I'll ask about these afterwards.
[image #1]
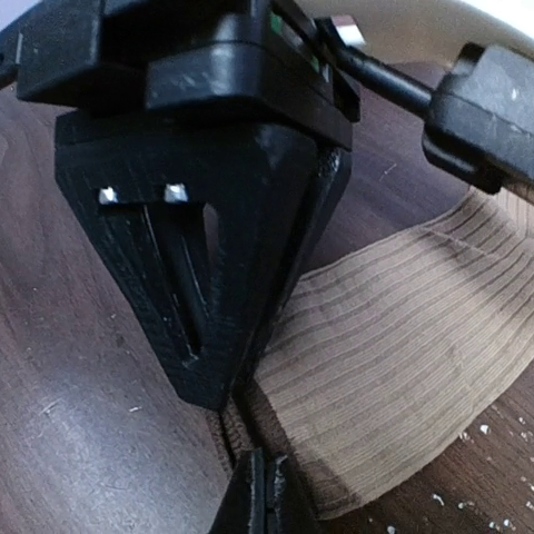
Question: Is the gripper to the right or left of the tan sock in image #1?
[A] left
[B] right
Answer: [A]

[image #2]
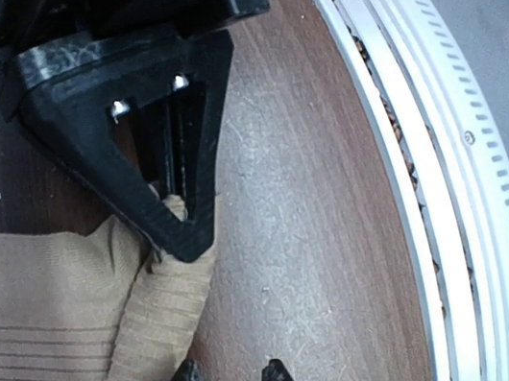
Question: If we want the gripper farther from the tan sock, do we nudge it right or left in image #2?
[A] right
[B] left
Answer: [A]

